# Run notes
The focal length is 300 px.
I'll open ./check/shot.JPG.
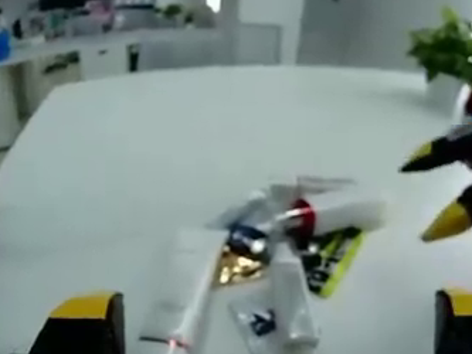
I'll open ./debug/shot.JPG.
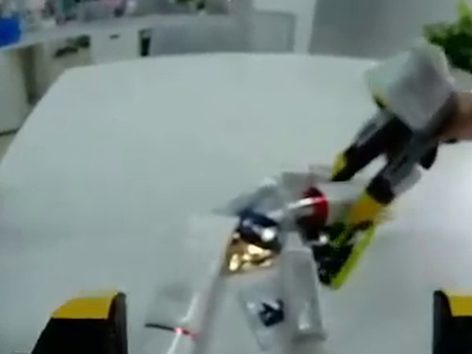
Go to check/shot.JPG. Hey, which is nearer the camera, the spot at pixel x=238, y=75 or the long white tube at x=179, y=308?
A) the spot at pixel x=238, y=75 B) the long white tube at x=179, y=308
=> B
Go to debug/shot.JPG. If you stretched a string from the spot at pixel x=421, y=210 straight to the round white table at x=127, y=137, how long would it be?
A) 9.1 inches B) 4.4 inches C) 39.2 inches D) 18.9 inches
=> D
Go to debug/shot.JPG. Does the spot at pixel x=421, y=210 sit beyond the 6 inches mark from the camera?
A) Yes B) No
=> A
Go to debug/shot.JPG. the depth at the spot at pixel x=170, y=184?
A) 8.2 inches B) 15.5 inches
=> B
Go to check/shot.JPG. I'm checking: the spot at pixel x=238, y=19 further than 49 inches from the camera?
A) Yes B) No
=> A
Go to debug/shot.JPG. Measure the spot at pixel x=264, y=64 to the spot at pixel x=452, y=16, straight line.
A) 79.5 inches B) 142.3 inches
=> A
